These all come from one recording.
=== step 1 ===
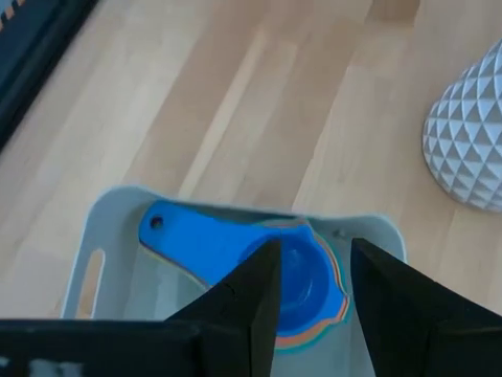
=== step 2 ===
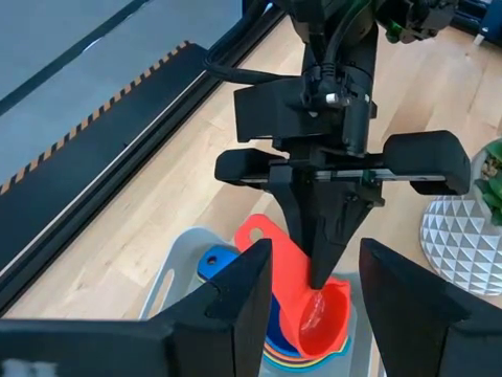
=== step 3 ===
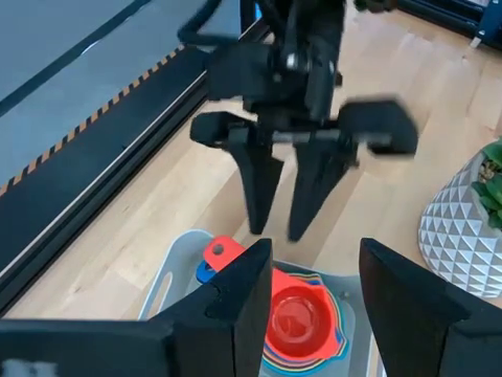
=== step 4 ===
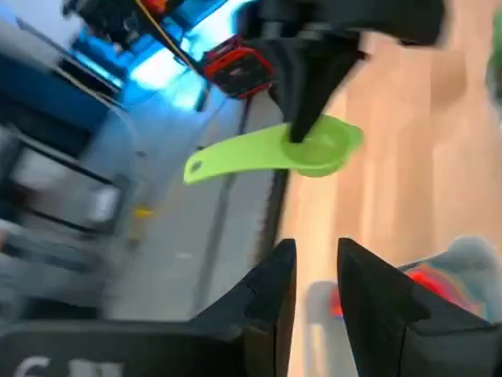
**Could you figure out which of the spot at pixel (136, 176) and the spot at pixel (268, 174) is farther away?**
the spot at pixel (136, 176)

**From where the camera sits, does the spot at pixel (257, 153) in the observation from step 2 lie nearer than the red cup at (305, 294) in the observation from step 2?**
nope

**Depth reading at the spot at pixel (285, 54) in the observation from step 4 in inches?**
9.5 inches

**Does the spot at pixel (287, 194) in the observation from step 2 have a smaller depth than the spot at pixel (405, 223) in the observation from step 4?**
yep

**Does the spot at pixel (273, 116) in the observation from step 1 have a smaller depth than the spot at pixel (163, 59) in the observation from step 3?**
yep

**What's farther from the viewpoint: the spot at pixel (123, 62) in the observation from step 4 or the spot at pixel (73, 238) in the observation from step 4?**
the spot at pixel (123, 62) in the observation from step 4

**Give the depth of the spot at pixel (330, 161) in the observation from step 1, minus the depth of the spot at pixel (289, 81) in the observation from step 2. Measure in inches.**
4.4 inches

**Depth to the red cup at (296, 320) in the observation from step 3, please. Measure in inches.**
11.6 inches

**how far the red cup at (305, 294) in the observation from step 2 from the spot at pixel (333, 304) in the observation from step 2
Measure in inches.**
1.7 inches

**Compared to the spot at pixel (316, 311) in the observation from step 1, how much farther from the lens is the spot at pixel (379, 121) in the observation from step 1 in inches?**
4.1 inches

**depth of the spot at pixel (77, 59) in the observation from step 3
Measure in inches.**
69.6 inches

